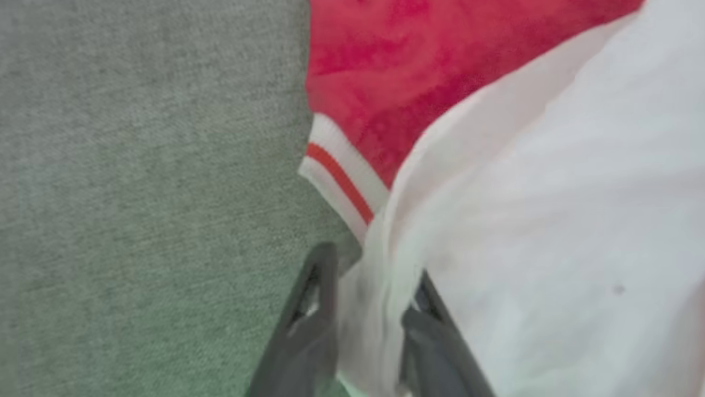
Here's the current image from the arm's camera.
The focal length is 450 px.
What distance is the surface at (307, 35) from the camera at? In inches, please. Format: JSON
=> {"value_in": 5.0}
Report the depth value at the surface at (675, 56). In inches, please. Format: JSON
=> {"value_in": 4.8}
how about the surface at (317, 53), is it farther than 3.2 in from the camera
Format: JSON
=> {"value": true}
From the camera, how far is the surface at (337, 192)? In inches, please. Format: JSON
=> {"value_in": 4.8}
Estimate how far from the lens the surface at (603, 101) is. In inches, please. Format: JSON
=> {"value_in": 4.7}
